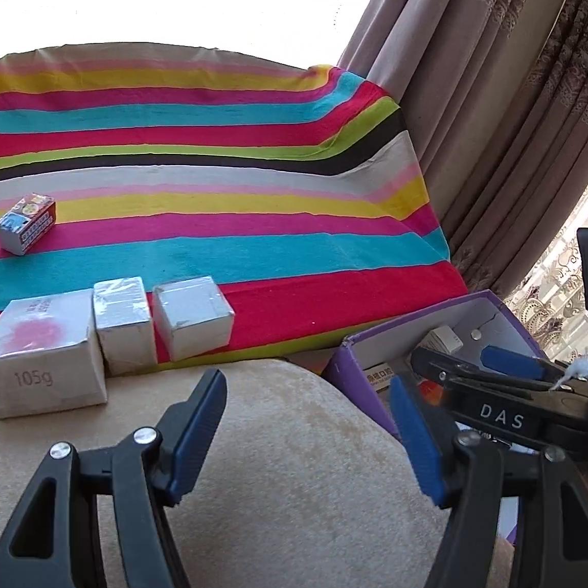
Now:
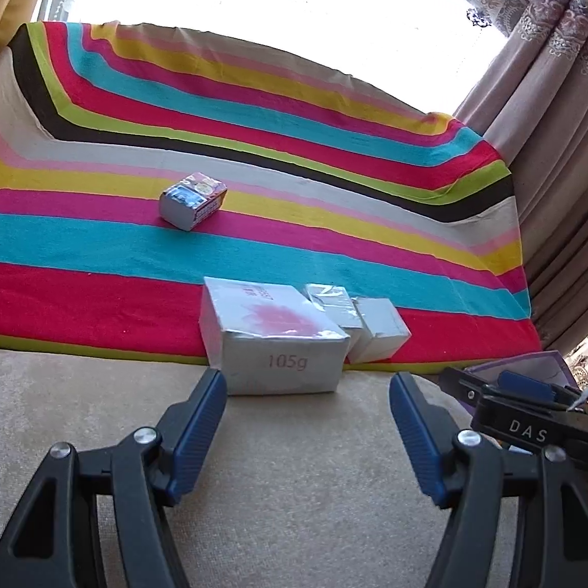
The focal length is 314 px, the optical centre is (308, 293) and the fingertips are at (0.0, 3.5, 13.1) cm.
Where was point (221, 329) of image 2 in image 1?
out of view
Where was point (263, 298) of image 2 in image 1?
[36, 312]
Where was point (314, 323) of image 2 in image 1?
[63, 331]
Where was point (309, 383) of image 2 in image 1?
[67, 398]
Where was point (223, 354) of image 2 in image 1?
out of view
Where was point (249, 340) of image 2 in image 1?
out of view
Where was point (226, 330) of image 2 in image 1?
out of view
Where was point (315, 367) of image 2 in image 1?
[62, 380]
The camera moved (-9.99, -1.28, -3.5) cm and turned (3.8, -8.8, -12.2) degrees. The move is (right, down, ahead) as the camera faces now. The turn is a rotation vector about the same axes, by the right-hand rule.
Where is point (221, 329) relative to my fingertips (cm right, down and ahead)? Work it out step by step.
Match in image 1: out of view, so can't triangulate
Depth by eye ~ 13.2 cm
Right of the camera ~ -3.8 cm
Down from the camera ~ 1.6 cm
Offset = (right, down, depth) - fingertips = (-3.8, 1.6, 13.2) - (0.0, 3.5, 13.1) = (-3.8, -1.9, 0.1) cm
Between the fingers? maybe
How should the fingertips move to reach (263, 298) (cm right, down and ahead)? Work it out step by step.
Match in image 1: (36, 312)
Lens distortion: too large to triangulate
Depth by eye ~ 17.2 cm
Right of the camera = (x - centre x) * depth / focal length = (263 - 308) * 17.2 / 314 = -2.5 cm
Down from the camera = (y - centre y) * depth / focal length = (298 - 293) * 17.2 / 314 = 0.3 cm
Offset = (right, down, depth) - fingertips = (-2.5, 0.3, 17.2) - (0.0, 3.5, 13.1) = (-2.5, -3.2, 4.1) cm
Between the fingers? no
